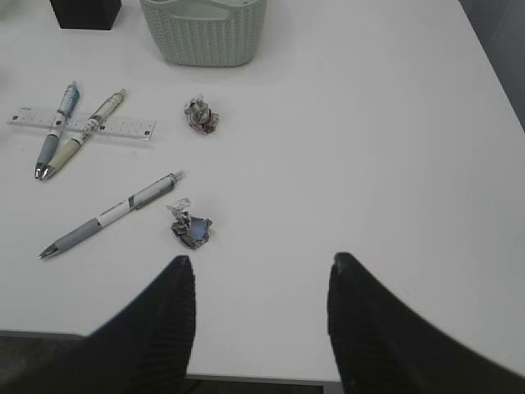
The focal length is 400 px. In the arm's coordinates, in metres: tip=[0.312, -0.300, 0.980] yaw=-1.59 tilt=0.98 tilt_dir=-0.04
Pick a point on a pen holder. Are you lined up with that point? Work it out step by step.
Pen holder: pixel (205, 33)
Going straight down, the gripper lands at: (247, 367)
Error right in the image ~ -0.051 m
Error up in the image ~ 0.357 m
Image right, in the arm's axes = (cos(yaw), sin(yaw)) = (cos(-1.59), sin(-1.59)) = (-0.019, -1.000)
Image up, in the arm's axes = (-sin(yaw), cos(yaw)) = (1.000, -0.019)
Move = error right * image right + error up * image up = -0.051 * (-0.019, -1.000) + 0.357 * (1.000, -0.019) = (0.358, 0.044) m
New position = tip + move = (0.312, -0.300) + (0.358, 0.044) = (0.670, -0.256) m
Length of the move = sqrt(0.358**2 + 0.044**2) = 0.361 m
Lined up (within 0.02 m)? 0.361 >= 0.02, so no
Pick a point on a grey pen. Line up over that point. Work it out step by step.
Grey pen: pixel (165, 185)
Going straight down, the gripper lands at: (247, 367)
Error right in the image ~ -0.083 m
Error up in the image ~ 0.168 m
Image right, in the arm's axes = (cos(yaw), sin(yaw)) = (cos(-1.59), sin(-1.59)) = (-0.019, -1.000)
Image up, in the arm's axes = (-sin(yaw), cos(yaw)) = (1.000, -0.019)
Move = error right * image right + error up * image up = -0.083 * (-0.019, -1.000) + 0.168 * (1.000, -0.019) = (0.170, 0.080) m
New position = tip + move = (0.312, -0.300) + (0.170, 0.080) = (0.482, -0.220) m
Length of the move = sqrt(0.170**2 + 0.080**2) = 0.188 m
Lined up before moving (within 0.02 m)? 0.188 >= 0.02, so no
